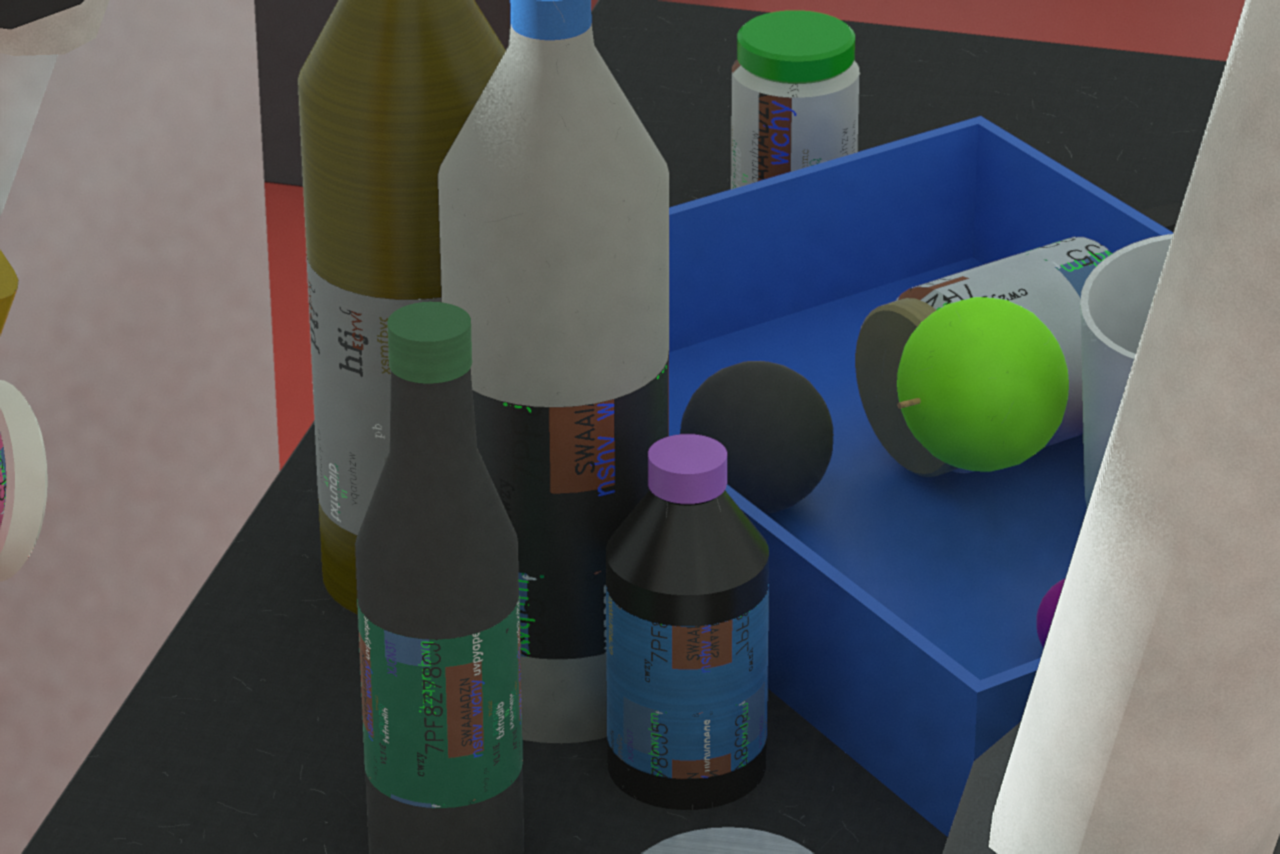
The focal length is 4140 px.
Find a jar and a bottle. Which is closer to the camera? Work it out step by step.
Jar: pixel (792, 94), depth ≈ 199.9 cm
Bottle: pixel (687, 636), depth ≈ 157.6 cm
Depths: 157.6 < 199.9
Answer: bottle
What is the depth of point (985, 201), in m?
1.991
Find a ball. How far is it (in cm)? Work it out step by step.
Pixel: (765, 431)
Endpoints: (713, 374), (816, 484)
Apparent size = √((816 - 713)² + (484 - 374)²) = 151 px
Real size ≈ 6.5 cm
Distance from the camera = focal length × real size / apparent size = 4140 × 6.5 / 151 = 178.2 cm
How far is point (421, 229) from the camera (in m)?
1.640
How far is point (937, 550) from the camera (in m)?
1.778
